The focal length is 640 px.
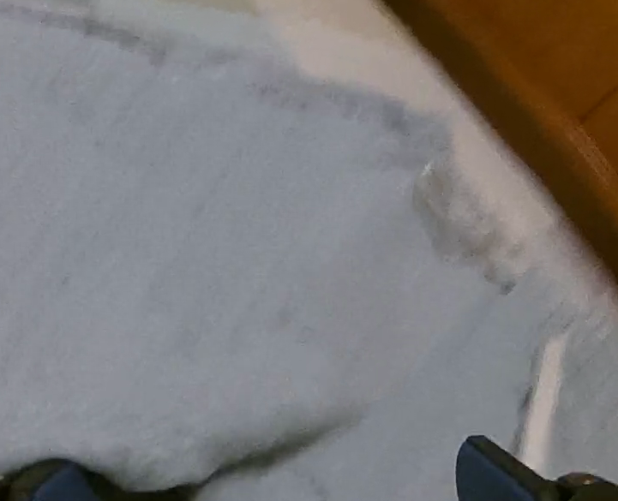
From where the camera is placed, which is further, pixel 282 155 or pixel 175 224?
pixel 282 155

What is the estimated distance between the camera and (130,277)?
21.1 centimetres

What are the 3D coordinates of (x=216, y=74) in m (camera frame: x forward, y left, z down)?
(0.338, 0.050, -0.096)

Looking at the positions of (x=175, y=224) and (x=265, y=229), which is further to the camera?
(x=265, y=229)

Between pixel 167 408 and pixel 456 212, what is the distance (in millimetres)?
250

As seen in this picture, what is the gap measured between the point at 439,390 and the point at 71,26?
240 mm

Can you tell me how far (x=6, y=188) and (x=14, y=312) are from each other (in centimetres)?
4.9

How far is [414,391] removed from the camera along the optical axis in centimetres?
26.8

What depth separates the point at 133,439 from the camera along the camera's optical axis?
15.4 centimetres

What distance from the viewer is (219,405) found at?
0.182 metres

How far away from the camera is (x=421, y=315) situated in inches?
12.08

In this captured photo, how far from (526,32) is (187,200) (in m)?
0.581

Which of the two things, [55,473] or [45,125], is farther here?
[45,125]

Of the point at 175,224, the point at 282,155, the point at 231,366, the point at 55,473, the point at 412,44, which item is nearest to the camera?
the point at 55,473

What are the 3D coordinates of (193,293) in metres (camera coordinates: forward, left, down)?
(0.224, 0.041, 0.015)

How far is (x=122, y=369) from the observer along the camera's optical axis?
18.1cm

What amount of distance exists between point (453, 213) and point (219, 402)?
9.10 inches

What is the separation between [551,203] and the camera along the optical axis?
679 millimetres

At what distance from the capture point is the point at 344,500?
8.16 inches

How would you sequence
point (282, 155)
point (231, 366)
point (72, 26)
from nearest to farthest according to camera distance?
point (231, 366) < point (72, 26) < point (282, 155)

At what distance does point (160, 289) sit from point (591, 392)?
0.287 meters

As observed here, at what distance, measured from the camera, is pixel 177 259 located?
9.09 inches

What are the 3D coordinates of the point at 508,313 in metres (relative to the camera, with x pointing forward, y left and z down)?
(0.369, -0.119, 0.037)
